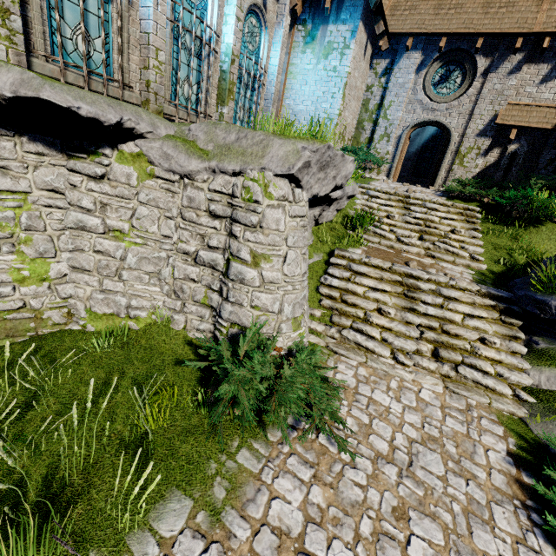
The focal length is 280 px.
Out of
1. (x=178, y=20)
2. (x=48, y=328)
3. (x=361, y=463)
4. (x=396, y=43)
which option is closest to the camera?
(x=361, y=463)

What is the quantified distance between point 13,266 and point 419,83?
52.1 ft

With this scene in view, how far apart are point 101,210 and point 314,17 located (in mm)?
12068

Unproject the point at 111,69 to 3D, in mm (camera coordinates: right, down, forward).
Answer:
(-3920, -4923, 6551)

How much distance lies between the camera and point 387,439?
4.64 meters

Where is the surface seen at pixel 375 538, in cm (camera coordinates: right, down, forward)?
(117, 312, 333)

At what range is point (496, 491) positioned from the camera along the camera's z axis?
169 inches

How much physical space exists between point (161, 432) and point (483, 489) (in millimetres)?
4906

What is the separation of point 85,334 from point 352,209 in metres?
8.90

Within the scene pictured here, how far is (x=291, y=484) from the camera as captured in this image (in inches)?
143

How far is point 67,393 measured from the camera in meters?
4.16

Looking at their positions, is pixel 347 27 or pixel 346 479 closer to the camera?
pixel 346 479

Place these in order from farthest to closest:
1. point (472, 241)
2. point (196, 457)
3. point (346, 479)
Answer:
point (472, 241) → point (346, 479) → point (196, 457)

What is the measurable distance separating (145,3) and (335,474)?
10.2 m

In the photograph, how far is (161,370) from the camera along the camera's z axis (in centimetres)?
489

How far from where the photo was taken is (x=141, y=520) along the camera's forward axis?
2.94 metres

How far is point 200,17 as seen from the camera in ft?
25.4

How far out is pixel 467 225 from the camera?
9719 millimetres

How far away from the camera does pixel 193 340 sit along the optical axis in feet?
18.3

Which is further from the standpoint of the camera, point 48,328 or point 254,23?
point 254,23

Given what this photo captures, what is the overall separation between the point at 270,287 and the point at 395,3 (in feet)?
51.8

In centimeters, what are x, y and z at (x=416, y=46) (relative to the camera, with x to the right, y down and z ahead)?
(608, -1016, 1220)

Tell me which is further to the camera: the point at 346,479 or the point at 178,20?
the point at 178,20
